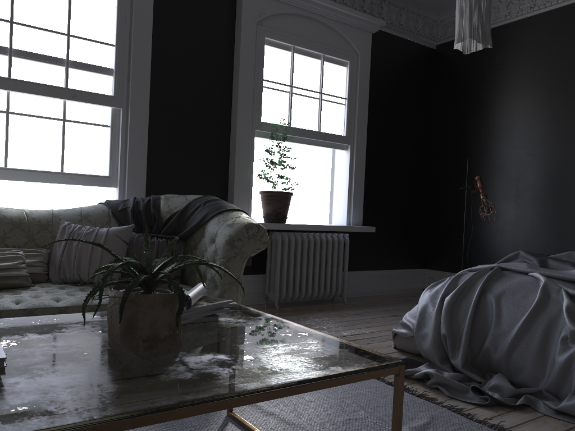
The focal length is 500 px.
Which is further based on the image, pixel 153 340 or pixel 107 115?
pixel 107 115

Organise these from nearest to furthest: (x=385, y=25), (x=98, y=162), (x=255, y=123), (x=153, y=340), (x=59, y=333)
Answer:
(x=153, y=340) < (x=59, y=333) < (x=98, y=162) < (x=255, y=123) < (x=385, y=25)

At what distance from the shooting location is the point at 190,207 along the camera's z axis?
396 centimetres

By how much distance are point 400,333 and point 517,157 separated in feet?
11.4

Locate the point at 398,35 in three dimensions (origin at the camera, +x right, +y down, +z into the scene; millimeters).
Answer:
(1490, -2539, 6655)

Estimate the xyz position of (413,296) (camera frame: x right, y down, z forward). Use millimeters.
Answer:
(1679, 948, 6631)

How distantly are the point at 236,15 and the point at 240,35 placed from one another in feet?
0.83

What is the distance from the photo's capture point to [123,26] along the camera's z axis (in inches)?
177

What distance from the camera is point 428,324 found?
3454 mm

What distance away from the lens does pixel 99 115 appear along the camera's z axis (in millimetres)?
4479

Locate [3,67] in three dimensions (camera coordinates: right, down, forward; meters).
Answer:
(-2.28, -1.27, 3.99)

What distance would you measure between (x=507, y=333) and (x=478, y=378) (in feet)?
1.11

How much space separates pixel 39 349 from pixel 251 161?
397 centimetres

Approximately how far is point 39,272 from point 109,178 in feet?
4.35

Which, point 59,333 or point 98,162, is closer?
point 59,333

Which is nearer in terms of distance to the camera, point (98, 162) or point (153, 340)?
point (153, 340)

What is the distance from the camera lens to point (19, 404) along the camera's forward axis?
1.08 metres

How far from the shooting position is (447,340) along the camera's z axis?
323cm

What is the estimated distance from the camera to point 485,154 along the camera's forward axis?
21.0 ft

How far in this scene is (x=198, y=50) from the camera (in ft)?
16.5

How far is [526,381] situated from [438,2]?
5.35 metres

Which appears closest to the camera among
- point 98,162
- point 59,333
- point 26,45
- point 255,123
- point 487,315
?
point 59,333

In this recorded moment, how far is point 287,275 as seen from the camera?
5.41m
